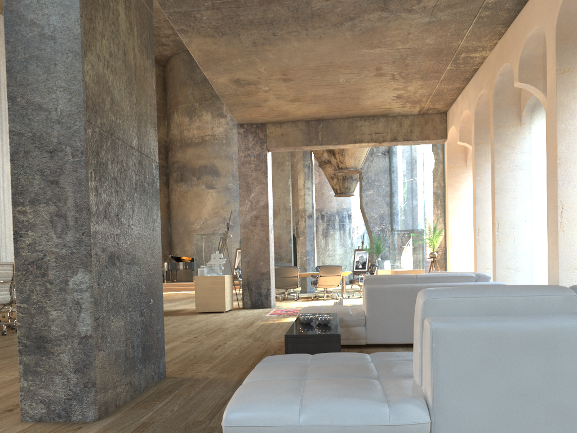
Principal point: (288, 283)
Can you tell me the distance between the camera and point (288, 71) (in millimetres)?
7644

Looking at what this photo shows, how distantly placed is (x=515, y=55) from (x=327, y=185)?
17388 mm

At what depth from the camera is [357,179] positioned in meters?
19.2

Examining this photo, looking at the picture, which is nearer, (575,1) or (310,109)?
(575,1)

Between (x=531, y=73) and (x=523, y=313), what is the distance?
18.5ft

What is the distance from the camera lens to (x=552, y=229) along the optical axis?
5297 millimetres

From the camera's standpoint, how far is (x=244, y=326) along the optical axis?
7173 mm

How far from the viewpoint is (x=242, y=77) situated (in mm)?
7819

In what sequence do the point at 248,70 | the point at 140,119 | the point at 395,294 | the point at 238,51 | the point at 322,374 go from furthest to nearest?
1. the point at 248,70
2. the point at 238,51
3. the point at 395,294
4. the point at 140,119
5. the point at 322,374

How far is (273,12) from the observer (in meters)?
5.88

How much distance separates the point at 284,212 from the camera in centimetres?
1723

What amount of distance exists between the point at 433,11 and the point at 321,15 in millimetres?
1340

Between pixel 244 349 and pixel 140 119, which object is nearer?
pixel 140 119

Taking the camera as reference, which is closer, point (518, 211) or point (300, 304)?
point (518, 211)

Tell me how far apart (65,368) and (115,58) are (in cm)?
189

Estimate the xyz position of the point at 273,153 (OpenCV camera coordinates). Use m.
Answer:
(-0.52, -4.51, 17.21)

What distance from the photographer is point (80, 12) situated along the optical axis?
2648 millimetres

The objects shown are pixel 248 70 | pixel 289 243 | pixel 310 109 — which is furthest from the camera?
pixel 289 243

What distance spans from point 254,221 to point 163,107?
1819 centimetres

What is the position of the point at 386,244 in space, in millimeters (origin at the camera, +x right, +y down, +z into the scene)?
(3250, -1280, 16461)

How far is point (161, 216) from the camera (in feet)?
83.9

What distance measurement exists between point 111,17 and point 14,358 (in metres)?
3.40

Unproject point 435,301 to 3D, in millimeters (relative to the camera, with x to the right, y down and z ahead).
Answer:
(507, 61, 1703)
